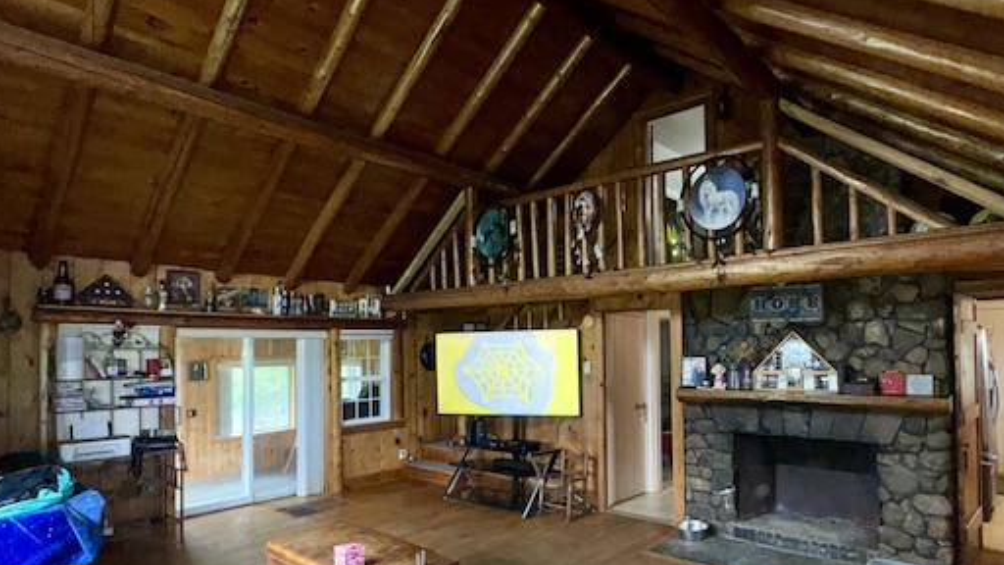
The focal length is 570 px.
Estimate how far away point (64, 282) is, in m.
4.895
